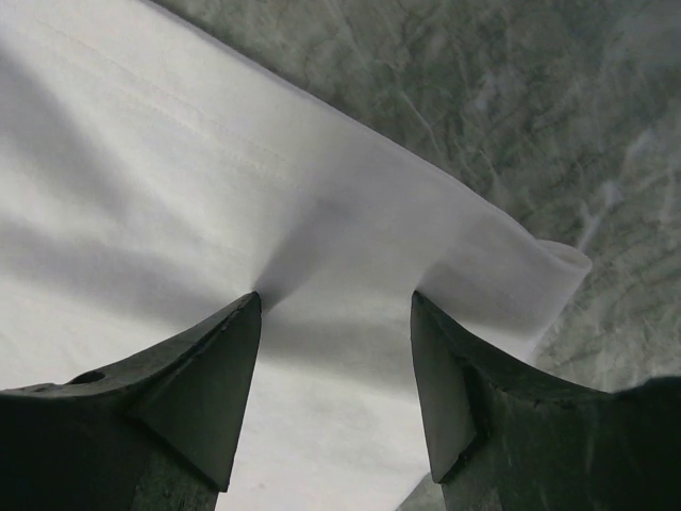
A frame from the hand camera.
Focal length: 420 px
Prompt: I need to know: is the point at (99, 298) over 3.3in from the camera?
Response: yes

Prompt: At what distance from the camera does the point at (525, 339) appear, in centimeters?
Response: I'd say 15.0cm.

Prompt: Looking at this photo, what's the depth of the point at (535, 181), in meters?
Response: 0.122m from the camera.

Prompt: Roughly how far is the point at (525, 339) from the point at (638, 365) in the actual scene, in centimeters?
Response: My estimate is 4.6cm.

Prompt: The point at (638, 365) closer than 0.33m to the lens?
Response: yes

